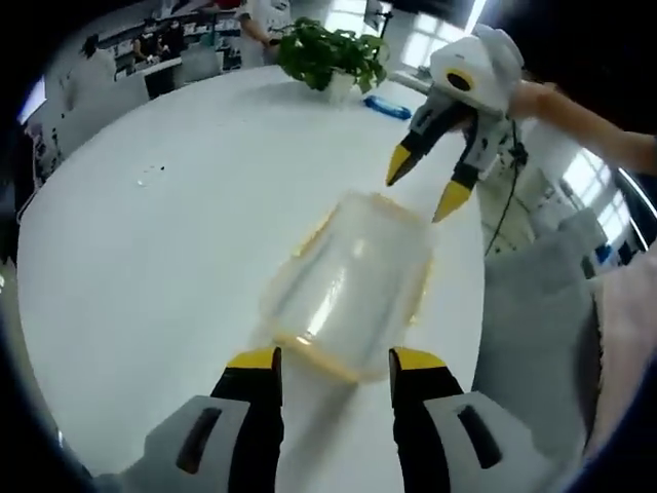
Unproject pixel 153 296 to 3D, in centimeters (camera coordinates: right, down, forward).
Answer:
(-20.6, 5.6, 17.8)

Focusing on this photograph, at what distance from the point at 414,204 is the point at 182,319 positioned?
15.29 inches

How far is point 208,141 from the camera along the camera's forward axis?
35.6cm

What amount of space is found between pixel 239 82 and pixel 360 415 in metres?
1.04

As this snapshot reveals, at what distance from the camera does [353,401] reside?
0.17 m

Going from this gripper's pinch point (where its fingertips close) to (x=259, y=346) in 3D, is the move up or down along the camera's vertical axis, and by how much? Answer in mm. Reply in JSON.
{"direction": "down", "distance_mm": 46}

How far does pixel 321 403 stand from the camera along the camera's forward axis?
168 mm

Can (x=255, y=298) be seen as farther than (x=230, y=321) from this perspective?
Yes

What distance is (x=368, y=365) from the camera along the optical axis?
20.0 cm

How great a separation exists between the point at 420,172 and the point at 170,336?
53.4 cm

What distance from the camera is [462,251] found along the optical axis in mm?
334

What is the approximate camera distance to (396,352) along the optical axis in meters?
0.10

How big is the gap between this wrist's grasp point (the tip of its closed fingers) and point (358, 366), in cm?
10.4

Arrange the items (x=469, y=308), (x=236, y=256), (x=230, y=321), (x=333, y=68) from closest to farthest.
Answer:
(x=230, y=321)
(x=236, y=256)
(x=469, y=308)
(x=333, y=68)

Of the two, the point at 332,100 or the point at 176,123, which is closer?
the point at 176,123

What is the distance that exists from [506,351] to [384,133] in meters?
0.59

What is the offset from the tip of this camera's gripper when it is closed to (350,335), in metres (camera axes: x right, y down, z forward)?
(0.018, 0.041, 0.089)

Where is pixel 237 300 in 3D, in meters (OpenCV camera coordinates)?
(-0.102, 0.056, 0.207)

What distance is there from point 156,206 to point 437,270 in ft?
1.42

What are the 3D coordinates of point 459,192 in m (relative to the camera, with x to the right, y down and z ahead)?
(0.118, -0.052, 0.179)

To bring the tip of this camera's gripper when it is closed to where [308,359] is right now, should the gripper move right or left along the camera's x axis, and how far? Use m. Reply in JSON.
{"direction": "left", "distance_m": 0.024}

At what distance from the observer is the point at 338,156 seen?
0.40 meters

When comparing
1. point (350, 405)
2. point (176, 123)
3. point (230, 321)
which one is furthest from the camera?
point (176, 123)

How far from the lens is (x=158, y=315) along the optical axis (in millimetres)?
169

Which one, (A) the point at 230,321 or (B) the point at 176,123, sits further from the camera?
(B) the point at 176,123

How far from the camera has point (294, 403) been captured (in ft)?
0.53

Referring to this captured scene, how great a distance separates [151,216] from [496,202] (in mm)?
3190
